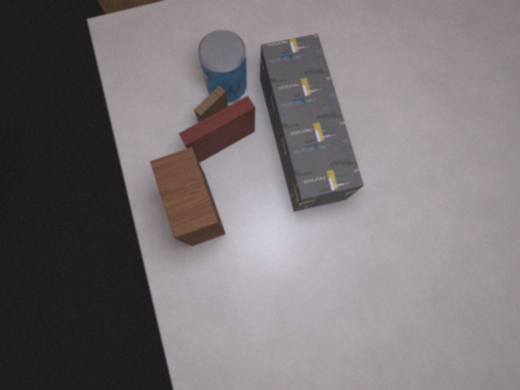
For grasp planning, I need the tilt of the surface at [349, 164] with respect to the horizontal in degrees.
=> about 0 deg
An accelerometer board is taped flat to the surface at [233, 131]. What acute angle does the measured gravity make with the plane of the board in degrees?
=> about 0 deg
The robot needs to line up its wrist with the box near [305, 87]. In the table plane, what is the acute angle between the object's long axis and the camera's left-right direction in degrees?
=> about 77 deg
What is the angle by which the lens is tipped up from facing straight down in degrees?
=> about 12 deg
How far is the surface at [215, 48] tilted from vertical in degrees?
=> about 90 deg
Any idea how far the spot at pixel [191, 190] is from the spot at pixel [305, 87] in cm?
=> about 24 centimetres
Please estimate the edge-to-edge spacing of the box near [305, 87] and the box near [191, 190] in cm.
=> about 12 centimetres
